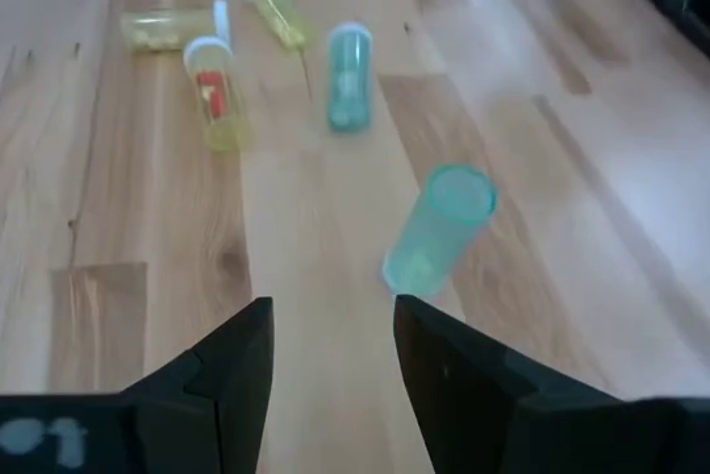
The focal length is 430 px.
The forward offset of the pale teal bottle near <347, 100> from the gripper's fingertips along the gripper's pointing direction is 14.0 cm.
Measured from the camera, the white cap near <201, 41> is 22.8 cm away.
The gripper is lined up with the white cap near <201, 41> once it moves 6.4 cm to the left and 7.9 cm up.
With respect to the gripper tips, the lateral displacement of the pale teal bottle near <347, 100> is 1.4 cm to the right.
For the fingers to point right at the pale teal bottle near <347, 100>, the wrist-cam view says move up.
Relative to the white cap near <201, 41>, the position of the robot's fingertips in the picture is lower.
